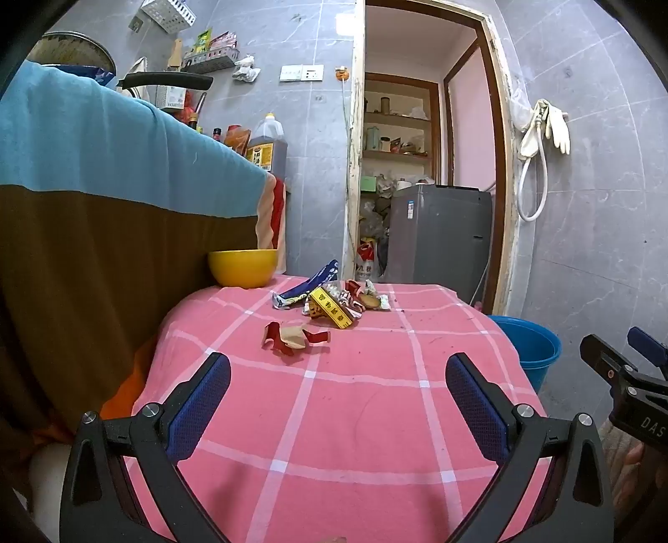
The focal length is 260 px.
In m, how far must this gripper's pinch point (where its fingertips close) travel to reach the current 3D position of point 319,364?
0.111

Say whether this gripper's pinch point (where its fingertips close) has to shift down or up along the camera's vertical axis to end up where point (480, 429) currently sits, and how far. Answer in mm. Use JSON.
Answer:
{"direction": "down", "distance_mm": 17}

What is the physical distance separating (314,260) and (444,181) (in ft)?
5.265

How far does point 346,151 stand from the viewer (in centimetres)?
84.1

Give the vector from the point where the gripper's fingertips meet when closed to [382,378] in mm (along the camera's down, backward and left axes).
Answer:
(52, -85, -42)

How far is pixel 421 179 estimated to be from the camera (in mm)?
2066

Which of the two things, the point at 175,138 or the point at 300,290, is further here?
the point at 300,290

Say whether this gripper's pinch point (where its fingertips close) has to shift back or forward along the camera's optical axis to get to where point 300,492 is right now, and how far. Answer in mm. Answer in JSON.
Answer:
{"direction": "back", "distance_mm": 25}

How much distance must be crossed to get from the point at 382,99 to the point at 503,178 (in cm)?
154.1

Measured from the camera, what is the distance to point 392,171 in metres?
2.075

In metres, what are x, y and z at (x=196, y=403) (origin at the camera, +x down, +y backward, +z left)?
(0.045, -0.077, 0.051)

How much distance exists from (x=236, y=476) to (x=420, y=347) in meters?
0.216

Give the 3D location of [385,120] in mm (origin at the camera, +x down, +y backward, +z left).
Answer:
(-1443, -1934, -447)

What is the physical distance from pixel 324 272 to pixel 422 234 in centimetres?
97.2

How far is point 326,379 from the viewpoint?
0.214 meters

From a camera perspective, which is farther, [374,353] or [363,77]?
[363,77]

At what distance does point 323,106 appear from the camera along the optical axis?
795 mm

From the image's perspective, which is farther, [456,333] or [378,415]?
[456,333]

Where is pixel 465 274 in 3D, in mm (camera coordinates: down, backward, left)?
(-40, -1312, -735)

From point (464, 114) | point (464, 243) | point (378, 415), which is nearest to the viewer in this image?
point (378, 415)

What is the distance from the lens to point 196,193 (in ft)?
0.968

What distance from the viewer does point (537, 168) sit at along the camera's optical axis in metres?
0.787

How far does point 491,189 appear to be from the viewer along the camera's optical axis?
1239 mm

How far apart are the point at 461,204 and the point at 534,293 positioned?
0.623 metres

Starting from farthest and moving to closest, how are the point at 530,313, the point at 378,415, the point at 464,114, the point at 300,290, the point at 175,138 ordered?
the point at 464,114 > the point at 530,313 > the point at 300,290 > the point at 175,138 > the point at 378,415

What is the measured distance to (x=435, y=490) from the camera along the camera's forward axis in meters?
0.104

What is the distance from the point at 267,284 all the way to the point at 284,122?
0.690 metres
